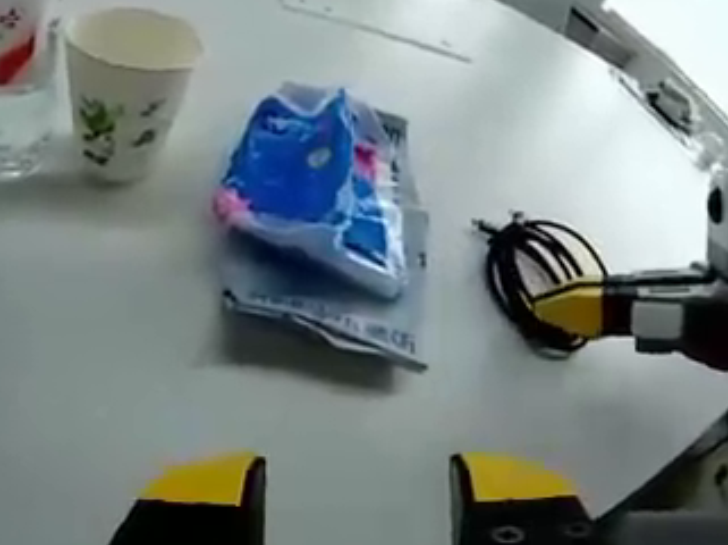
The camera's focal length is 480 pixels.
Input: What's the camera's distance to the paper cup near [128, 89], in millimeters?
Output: 190 mm
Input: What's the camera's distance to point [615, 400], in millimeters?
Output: 306 mm
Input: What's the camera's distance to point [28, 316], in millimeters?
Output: 173 mm
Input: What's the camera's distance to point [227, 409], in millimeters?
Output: 194 mm
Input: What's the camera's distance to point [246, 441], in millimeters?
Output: 189 mm
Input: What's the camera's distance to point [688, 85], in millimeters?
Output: 2075 mm
